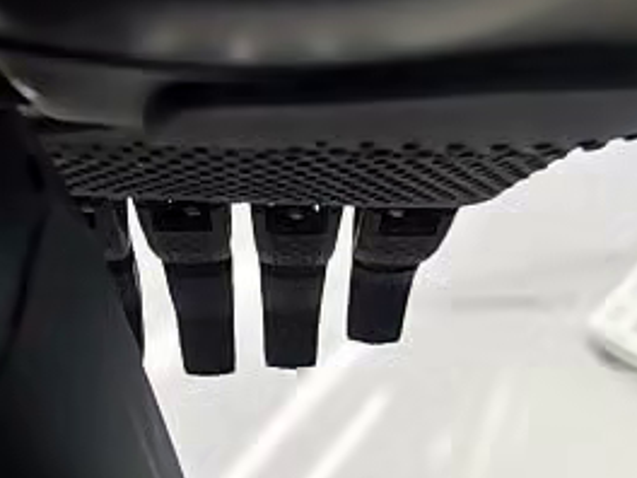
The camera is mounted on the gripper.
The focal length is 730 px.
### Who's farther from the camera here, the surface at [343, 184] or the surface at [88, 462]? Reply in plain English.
The surface at [343, 184] is the more distant one.

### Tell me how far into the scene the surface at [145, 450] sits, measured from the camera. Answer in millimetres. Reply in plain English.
The camera is 67 mm from the surface at [145, 450].

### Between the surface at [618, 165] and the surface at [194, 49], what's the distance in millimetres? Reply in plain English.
764 mm

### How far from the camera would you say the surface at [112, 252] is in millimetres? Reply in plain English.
119 mm, roughly.

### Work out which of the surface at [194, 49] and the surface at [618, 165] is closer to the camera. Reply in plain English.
The surface at [194, 49], by the look of it.

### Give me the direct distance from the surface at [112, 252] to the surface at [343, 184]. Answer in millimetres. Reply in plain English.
About 52 mm.

